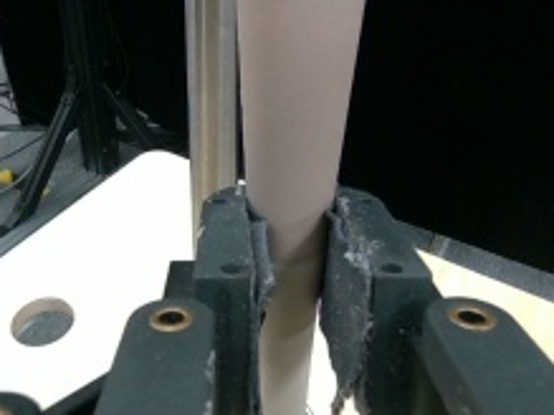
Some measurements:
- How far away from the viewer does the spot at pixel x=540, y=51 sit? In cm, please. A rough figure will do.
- 83 centimeters
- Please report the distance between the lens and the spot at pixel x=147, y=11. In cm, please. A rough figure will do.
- 124 centimeters
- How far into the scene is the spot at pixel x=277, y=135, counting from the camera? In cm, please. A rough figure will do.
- 9 centimeters
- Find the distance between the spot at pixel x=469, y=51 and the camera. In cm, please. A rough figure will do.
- 87 centimeters
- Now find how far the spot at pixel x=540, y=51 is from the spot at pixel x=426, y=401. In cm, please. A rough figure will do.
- 88 centimeters
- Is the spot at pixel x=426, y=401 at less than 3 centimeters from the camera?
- no
